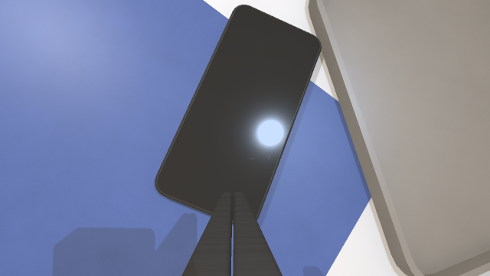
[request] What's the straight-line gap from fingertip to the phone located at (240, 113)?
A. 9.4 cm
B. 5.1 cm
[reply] A
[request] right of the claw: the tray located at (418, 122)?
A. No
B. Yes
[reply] B
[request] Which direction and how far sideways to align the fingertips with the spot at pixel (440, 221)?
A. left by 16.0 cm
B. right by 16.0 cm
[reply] B
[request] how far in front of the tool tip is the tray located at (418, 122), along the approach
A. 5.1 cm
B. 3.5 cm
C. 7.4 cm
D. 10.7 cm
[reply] D
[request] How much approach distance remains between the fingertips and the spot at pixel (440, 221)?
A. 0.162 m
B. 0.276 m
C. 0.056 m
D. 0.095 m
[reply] C
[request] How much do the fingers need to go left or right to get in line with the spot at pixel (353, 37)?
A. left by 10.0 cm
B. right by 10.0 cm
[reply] B
